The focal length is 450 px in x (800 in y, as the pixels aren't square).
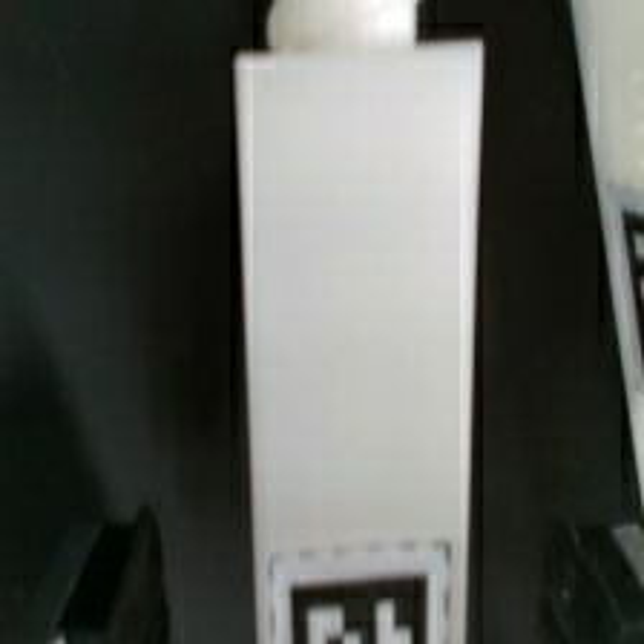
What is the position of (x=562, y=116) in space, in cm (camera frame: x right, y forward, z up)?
(5.4, 10.4, 2.6)

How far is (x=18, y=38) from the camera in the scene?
9.5cm

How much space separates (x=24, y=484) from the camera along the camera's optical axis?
10.8cm

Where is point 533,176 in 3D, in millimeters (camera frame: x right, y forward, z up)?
(48, 106, 18)

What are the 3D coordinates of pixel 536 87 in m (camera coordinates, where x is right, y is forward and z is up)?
(0.047, 0.103, 0.029)

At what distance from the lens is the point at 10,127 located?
0.098 m

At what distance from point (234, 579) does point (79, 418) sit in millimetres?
43

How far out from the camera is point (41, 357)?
0.104 metres

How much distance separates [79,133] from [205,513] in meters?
0.056

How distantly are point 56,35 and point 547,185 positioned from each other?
0.361 ft

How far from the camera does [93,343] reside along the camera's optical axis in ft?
0.343

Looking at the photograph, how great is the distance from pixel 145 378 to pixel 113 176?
0.087ft

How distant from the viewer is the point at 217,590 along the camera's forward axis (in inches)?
4.48

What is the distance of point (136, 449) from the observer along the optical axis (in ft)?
0.355

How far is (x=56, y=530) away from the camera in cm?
11.0

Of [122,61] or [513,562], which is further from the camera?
[513,562]

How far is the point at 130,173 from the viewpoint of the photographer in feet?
0.329

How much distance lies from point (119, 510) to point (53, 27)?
6.3 centimetres

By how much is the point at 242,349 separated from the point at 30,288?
1.88 inches
